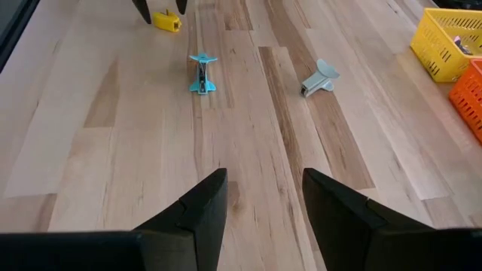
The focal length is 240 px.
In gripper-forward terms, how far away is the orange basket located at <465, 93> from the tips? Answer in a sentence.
Measured along the approach axis, the fingertips are short of the orange basket located at <465, 93> by 8.8 inches.
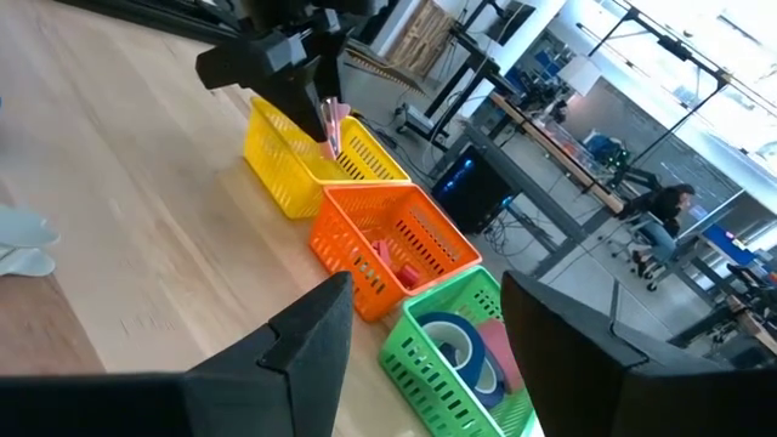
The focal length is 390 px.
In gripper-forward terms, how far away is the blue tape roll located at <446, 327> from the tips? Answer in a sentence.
Measured along the approach axis, the fingertips are short of the blue tape roll located at <446, 327> by 6.4 inches.
